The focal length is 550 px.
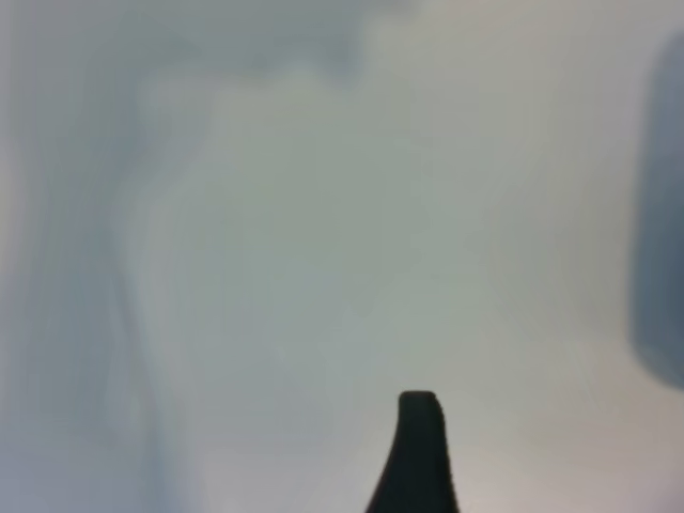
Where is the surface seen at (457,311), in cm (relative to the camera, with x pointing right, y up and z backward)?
(6.0, -3.8, -30.3)

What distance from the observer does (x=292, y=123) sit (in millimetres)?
297

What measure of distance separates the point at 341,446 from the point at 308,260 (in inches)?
4.23

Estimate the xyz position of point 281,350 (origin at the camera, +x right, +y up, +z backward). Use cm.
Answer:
(-3.7, -6.0, -30.8)

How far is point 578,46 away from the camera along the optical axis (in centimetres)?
29.8

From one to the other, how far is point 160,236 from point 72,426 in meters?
0.118

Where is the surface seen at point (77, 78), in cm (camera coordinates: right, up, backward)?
(-14.5, 8.8, -29.7)

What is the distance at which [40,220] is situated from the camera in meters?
0.303

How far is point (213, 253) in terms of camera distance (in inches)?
12.01

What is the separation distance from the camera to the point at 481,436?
30.6 cm

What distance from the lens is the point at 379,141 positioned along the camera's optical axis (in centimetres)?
29.6

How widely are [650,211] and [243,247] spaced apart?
0.733 feet

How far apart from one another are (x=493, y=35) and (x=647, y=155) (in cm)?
10.6

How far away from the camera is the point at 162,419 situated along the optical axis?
313 millimetres

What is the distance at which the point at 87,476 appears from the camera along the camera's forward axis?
0.312m

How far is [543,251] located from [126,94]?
0.240 metres

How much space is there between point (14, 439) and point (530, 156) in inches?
12.67

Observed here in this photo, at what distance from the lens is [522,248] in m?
0.300
